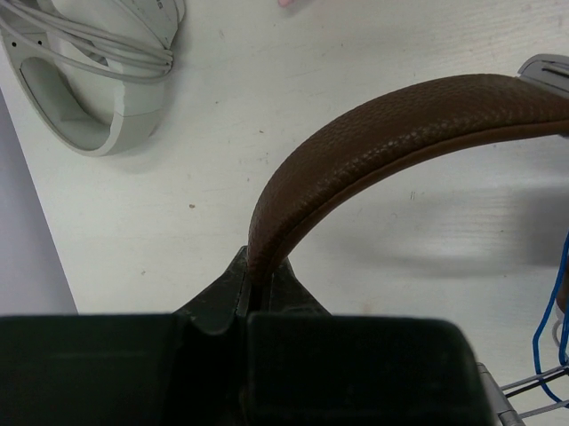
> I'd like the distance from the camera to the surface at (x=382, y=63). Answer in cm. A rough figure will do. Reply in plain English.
The surface at (x=382, y=63) appears at a camera distance of 23 cm.
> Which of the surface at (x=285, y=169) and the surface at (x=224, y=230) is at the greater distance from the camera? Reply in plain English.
For the surface at (x=285, y=169) versus the surface at (x=224, y=230), the deeper object is the surface at (x=224, y=230).
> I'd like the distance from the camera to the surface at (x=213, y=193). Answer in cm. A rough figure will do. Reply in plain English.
Measured from the camera, the surface at (x=213, y=193) is 32 cm away.
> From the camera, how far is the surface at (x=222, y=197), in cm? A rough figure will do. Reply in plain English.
The depth of the surface at (x=222, y=197) is 32 cm.
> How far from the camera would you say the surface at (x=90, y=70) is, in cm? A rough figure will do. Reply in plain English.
From the lens, the surface at (x=90, y=70) is about 23 cm away.
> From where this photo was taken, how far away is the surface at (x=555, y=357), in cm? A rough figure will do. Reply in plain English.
Looking through the camera, the surface at (x=555, y=357) is about 24 cm away.
